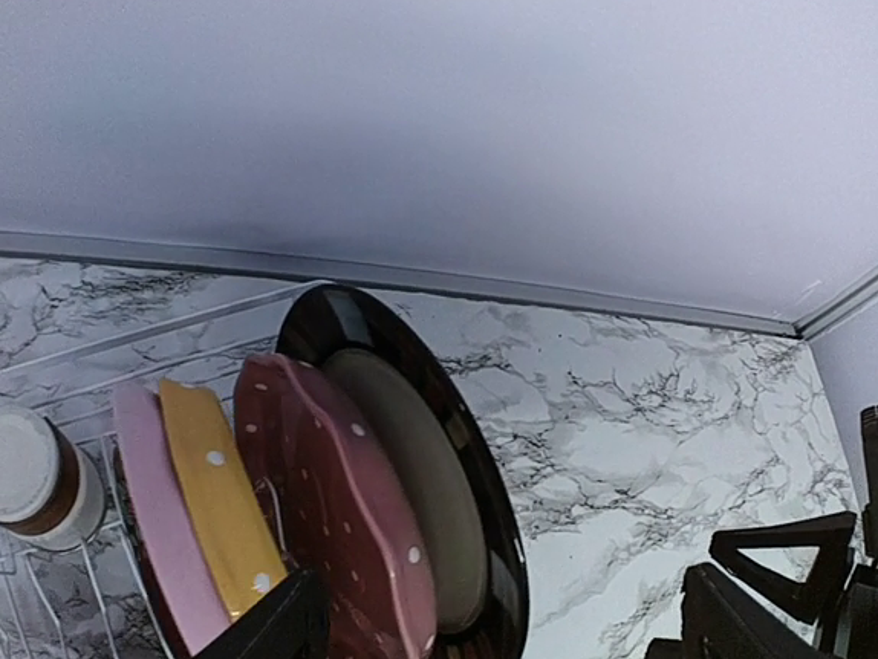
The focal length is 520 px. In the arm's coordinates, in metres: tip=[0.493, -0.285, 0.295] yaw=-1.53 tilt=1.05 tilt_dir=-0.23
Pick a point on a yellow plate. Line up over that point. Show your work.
Yellow plate: pixel (236, 542)
Spot straight below the gripper: (393, 608)
Offset right in the image ≈ -0.059 m
Offset up in the image ≈ 0.015 m
Image right, in the arm's axes = (cos(yaw), sin(yaw)) = (cos(-1.53), sin(-1.53)) = (0.041, -0.999)
Image up, in the arm's axes = (-sin(yaw), cos(yaw)) = (0.999, 0.041)
Move = offset right × image right + offset up × image up = -0.059 × (0.041, -0.999) + 0.015 × (0.999, 0.041) = (0.013, 0.060) m
New position = tip + move = (0.493, -0.285) + (0.013, 0.060) = (0.506, -0.225) m
Length of the move = √(0.013² + 0.060²) = 0.061 m
Lined up to begin with (within 0.02 m)? 0.061 ≥ 0.02, so no
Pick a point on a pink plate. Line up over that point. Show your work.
Pink plate: pixel (178, 563)
Spot straight below the gripper: (393, 608)
Offset right in the image ≈ -0.078 m
Offset up in the image ≈ 0.004 m
Image right, in the arm's axes = (cos(yaw), sin(yaw)) = (cos(-1.53), sin(-1.53)) = (0.041, -0.999)
Image up, in the arm's axes = (-sin(yaw), cos(yaw)) = (0.999, 0.041)
Move = offset right × image right + offset up × image up = -0.078 × (0.041, -0.999) + 0.004 × (0.999, 0.041) = (0.001, 0.078) m
New position = tip + move = (0.493, -0.285) + (0.001, 0.078) = (0.494, -0.207) m
Length of the move = √(0.001² + 0.078²) = 0.078 m
Lined up to begin with (within 0.02 m)? 0.078 ≥ 0.02, so no
